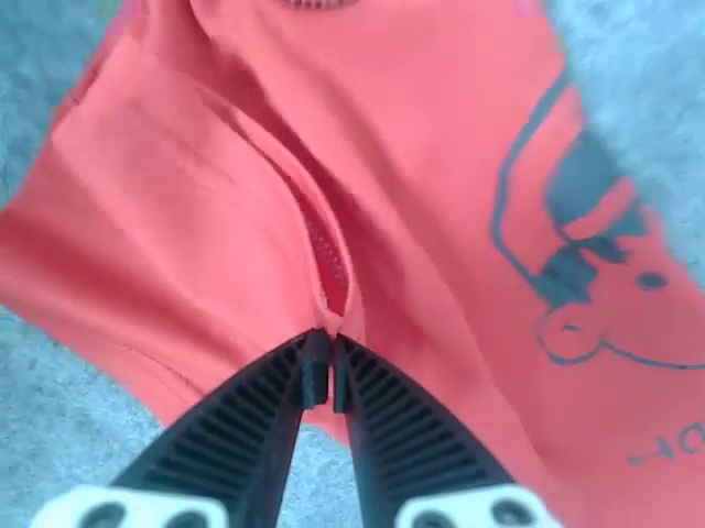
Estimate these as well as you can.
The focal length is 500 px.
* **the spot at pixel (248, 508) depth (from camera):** 7.8 cm
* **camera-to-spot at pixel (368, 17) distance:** 14.0 cm
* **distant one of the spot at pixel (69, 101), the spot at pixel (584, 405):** the spot at pixel (584, 405)
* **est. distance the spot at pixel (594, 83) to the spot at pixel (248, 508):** 15.2 cm
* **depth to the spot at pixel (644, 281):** 18.1 cm
